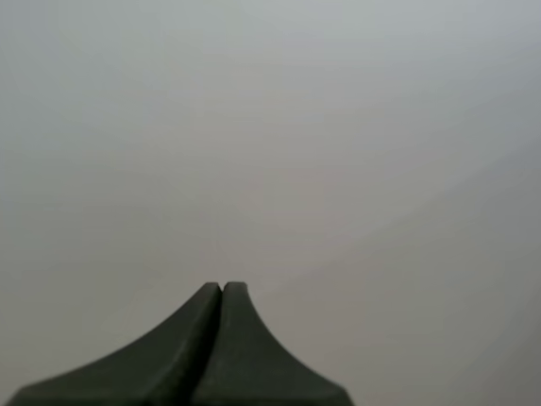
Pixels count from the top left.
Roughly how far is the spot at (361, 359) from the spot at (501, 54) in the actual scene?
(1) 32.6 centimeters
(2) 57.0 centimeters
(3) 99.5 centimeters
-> 1
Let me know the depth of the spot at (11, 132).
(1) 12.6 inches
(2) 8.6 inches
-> 1
